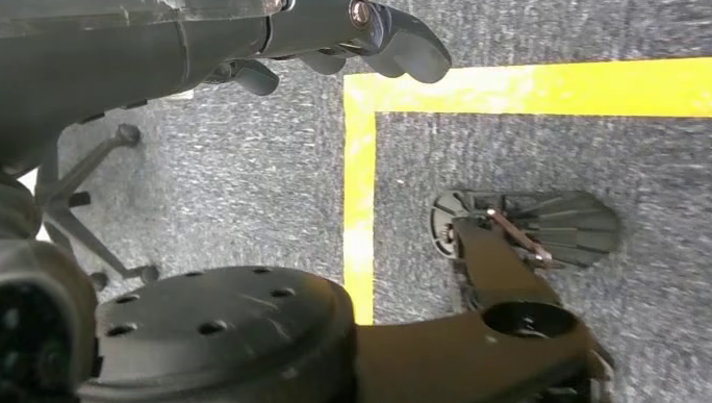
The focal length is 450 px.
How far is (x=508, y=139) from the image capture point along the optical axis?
0.56m

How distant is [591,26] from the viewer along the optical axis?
1.612 ft

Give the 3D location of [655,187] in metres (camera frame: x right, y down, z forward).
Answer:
(0.316, -0.014, 0.485)

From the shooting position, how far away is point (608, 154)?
0.50 metres

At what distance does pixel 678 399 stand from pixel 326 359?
21.84 inches

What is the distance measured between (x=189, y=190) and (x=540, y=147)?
0.75 m

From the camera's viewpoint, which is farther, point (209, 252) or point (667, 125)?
point (209, 252)

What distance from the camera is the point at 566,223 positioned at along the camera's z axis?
528 millimetres

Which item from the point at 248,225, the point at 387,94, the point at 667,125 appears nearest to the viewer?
the point at 667,125

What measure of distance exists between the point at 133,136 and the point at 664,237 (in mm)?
1066

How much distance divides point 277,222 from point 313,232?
92 millimetres

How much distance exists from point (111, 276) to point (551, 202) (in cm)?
120.9

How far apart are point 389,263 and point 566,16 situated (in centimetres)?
40.9

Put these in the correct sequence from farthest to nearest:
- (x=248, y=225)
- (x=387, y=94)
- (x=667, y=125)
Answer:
(x=248, y=225) > (x=387, y=94) > (x=667, y=125)

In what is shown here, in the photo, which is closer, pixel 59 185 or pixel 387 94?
pixel 387 94

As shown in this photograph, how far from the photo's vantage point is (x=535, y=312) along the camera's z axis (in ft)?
0.80

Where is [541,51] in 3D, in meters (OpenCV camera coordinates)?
(0.213, -0.172, 0.523)

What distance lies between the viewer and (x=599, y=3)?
48.4 cm

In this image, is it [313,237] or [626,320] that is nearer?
[626,320]

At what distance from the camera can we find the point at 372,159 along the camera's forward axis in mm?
692

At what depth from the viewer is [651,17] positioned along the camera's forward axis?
1.515ft

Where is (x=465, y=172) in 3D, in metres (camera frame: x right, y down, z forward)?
(0.145, -0.039, 0.604)

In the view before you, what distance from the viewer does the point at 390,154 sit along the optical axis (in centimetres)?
67.0
